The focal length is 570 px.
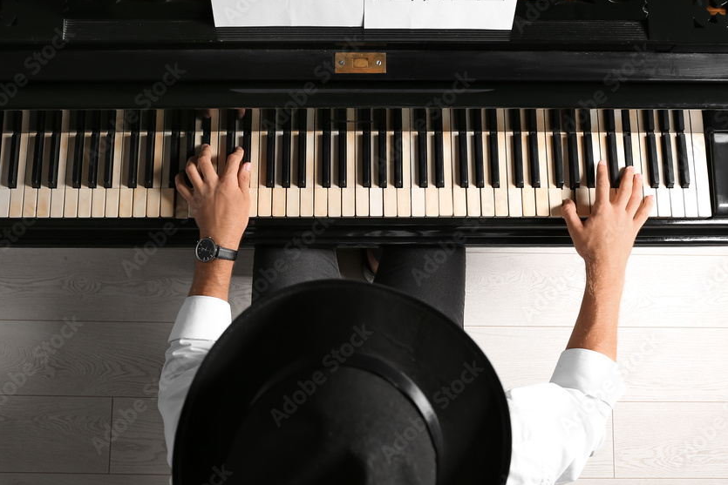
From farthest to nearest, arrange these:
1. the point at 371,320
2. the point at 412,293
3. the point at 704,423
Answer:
1. the point at 704,423
2. the point at 412,293
3. the point at 371,320

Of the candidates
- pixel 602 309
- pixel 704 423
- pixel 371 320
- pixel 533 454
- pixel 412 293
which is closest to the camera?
pixel 371 320

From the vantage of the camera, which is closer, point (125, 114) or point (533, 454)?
point (533, 454)

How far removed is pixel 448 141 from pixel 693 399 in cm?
120

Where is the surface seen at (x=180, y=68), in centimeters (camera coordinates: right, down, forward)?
(-36, -34, 113)

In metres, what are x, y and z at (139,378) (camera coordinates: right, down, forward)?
(-0.70, 0.42, 1.75)

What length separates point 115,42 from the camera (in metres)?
1.13

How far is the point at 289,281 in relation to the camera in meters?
1.41

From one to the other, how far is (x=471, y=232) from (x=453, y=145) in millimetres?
204

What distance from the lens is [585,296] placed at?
1.24 meters

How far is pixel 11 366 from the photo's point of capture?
1754 millimetres

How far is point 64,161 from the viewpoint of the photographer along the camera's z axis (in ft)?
4.19

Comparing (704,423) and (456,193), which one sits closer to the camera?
(456,193)

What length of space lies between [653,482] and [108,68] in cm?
187

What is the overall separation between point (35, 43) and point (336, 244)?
0.73 metres

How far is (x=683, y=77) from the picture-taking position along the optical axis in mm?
1151

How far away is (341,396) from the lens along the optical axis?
67 centimetres

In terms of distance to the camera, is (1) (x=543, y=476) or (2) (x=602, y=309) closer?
(1) (x=543, y=476)

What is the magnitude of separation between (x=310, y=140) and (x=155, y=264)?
0.80m

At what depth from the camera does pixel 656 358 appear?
1.78 metres

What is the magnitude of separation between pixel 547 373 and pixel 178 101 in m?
1.33

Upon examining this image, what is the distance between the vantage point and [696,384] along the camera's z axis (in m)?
1.77

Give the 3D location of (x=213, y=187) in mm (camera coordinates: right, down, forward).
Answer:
(-328, -119, 1237)
